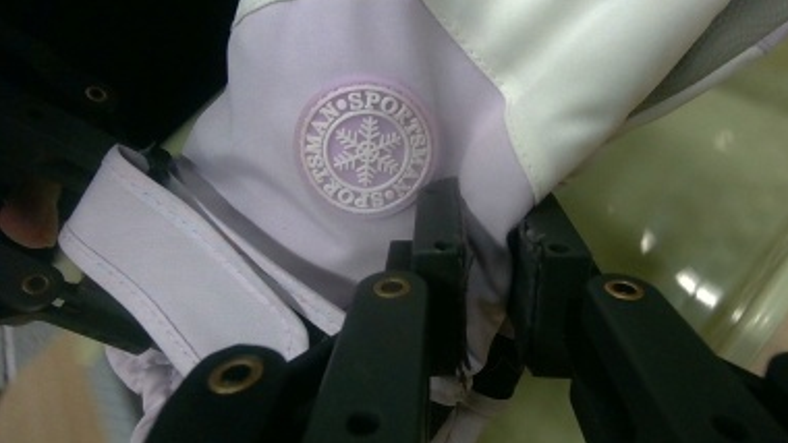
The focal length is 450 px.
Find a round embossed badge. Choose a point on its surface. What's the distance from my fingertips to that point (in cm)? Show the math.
Where the fingertips would meet: at (472, 224), depth ~ 11.2 cm
Round embossed badge: at (366, 141), depth ~ 9.6 cm
Forward = object depth - fingertip depth = 9.6 - 11.2 = -1.6 cm
Right of the fingertips ~ -2.4 cm
Down from the fingertips ~ -1.9 cm
Straight-line distance = sqrt(forward**2 + right**2 + down**2) = sqrt((-1.6)**2 + (-2.4)**2 + (-1.9)**2) = 3.5 cm
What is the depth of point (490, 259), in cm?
9.4
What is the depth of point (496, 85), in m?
0.093
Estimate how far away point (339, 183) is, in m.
0.099
